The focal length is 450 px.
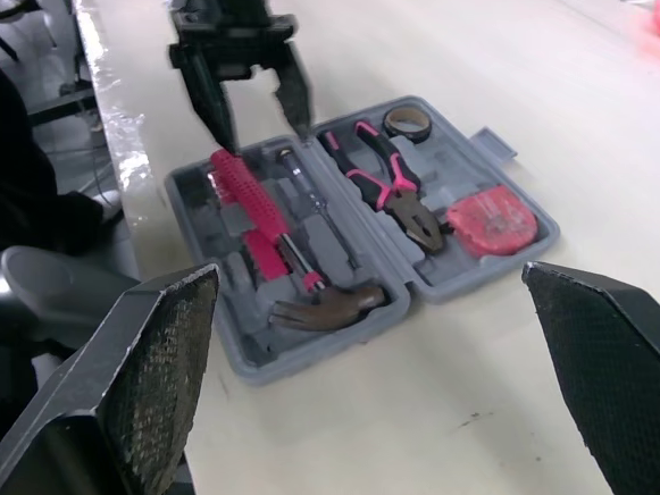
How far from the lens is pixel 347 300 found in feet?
0.908

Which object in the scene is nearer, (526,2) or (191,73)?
(191,73)

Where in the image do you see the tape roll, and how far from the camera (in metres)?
[408, 120], 0.394 metres

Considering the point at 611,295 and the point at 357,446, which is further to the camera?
the point at 357,446

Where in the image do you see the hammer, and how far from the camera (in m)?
(252, 198), 0.334 m

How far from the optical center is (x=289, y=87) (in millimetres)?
287

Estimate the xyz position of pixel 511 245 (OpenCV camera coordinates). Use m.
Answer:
(0.123, -0.001, 0.297)

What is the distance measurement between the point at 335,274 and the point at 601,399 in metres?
0.226

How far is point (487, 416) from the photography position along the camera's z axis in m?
0.249

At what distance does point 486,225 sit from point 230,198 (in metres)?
0.193

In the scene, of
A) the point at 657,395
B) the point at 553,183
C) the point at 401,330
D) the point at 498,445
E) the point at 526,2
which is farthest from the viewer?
the point at 526,2

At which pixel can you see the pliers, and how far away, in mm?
(392, 194), 337 mm

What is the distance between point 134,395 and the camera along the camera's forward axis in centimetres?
6.1

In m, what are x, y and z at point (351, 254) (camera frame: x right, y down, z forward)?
(0.014, 0.005, 0.308)

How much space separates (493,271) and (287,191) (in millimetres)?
166

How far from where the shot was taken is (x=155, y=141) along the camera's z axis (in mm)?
414

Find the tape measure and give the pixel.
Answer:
(490, 220)

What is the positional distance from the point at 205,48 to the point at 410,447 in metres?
0.268

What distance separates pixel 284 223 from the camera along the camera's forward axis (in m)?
0.321

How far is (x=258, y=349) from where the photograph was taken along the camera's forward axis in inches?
10.65

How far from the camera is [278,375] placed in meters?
0.258
